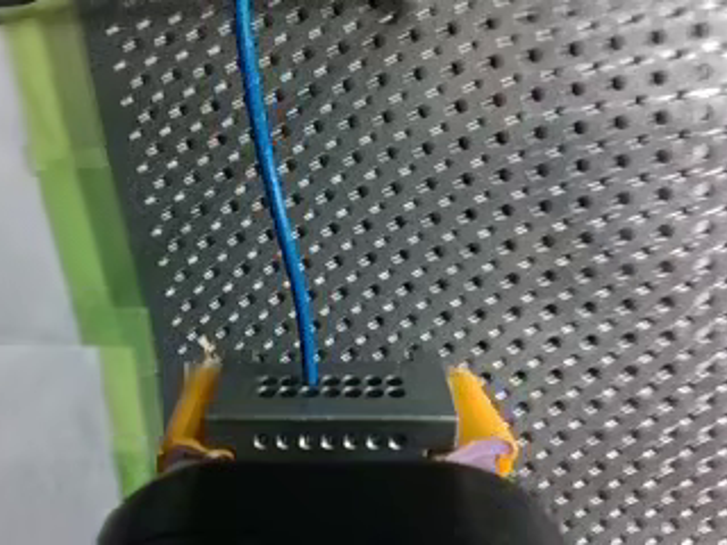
### How far does the point at (x=214, y=332) lie from the point of view of this shot?
The camera sees the point at (x=214, y=332) at a depth of 43.5 centimeters.

### Checking: how far is the point at (x=709, y=407) from my camera right now?
The distance from the camera to the point at (x=709, y=407) is 40.1 centimeters.

### How far is the point at (x=98, y=523) away from the point at (x=51, y=516)?
The segment joining the point at (x=98, y=523) and the point at (x=51, y=516) has a length of 4.2 centimeters.

### Which of the point at (x=98, y=523) and the point at (x=600, y=198) is at the front, depth-wise?
Of the point at (x=98, y=523) and the point at (x=600, y=198), the lower depth value goes to the point at (x=600, y=198).

### Tell me how far into the scene the point at (x=73, y=221) sits, measured from the camera.
In camera coordinates, the point at (x=73, y=221) has a depth of 43.2 centimeters.

### The point at (x=51, y=516) is how far from the camera?
From the viewpoint of this photo, the point at (x=51, y=516) is 50.4 centimeters away.

